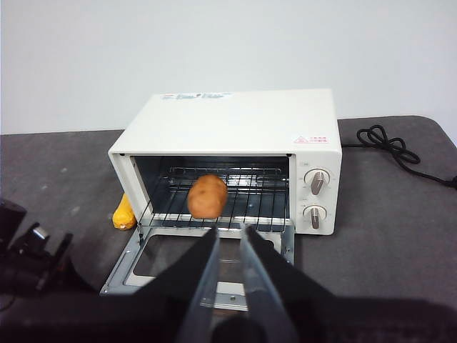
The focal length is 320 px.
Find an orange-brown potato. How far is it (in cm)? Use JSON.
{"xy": [207, 198], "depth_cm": 50.9}
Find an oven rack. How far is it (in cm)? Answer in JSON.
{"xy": [258, 199], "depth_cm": 63.4}
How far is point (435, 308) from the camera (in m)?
0.057
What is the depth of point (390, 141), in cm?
76.4
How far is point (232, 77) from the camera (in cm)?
86.2
